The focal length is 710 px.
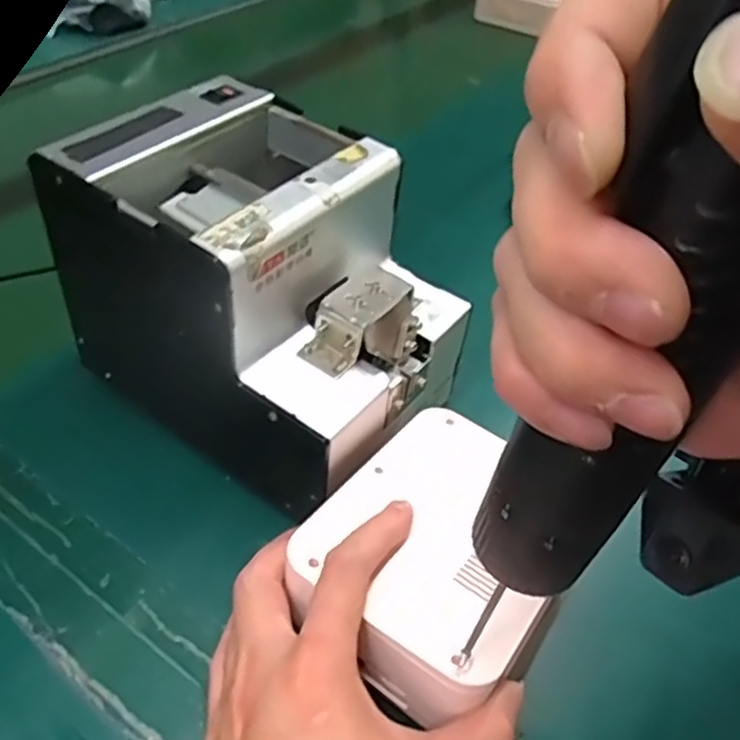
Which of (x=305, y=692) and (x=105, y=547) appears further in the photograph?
(x=105, y=547)

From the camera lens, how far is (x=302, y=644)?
251 mm

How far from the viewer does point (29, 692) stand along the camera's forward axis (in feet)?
0.977

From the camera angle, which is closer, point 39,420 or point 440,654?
point 440,654

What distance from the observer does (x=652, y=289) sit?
121mm

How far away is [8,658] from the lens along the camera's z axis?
0.307 metres

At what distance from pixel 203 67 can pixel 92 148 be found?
0.842 meters

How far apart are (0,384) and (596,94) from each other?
393 mm

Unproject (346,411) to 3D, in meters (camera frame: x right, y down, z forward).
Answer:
(-0.011, 0.019, 0.320)

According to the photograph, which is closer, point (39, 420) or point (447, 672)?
point (447, 672)

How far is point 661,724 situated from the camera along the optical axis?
0.316 metres

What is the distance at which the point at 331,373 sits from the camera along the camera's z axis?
333 mm

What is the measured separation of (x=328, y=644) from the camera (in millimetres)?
250

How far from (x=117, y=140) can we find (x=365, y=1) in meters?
1.068

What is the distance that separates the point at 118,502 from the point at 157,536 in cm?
3.0

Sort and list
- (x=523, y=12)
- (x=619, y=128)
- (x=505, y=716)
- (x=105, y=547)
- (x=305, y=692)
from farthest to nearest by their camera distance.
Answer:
(x=523, y=12)
(x=105, y=547)
(x=505, y=716)
(x=305, y=692)
(x=619, y=128)

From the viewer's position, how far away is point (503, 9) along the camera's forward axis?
0.935 m

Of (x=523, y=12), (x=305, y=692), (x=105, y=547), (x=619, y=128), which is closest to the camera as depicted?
(x=619, y=128)

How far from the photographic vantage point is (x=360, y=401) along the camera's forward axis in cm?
32.7

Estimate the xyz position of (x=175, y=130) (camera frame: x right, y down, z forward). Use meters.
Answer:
(-0.095, -0.116, 0.345)

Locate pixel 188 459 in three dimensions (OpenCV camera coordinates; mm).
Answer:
(-98, 48, 382)

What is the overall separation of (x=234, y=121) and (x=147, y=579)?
23.3cm

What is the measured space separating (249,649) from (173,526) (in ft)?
0.367
